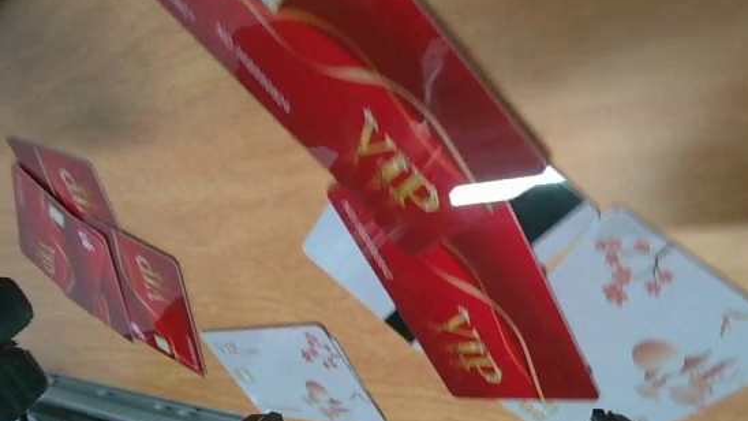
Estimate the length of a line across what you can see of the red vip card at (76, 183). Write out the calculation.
True size ≈ 4.6 cm
Endpoints: (31, 142), (117, 220)
Size in the image = √((117 − 31)² + (220 − 142)²) = 116 px
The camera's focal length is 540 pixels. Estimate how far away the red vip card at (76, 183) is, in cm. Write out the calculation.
Depth = focal length × true size ÷ size in the image = 540 × 4.6 ÷ 116 = 21.4 cm
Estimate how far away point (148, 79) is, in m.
0.163
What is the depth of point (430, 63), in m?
0.117
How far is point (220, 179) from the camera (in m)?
0.176
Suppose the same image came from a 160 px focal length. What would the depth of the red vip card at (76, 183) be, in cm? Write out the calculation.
Depth = focal length × true size ÷ size in the image = 160 × 4.6 ÷ 116 = 6.3 cm
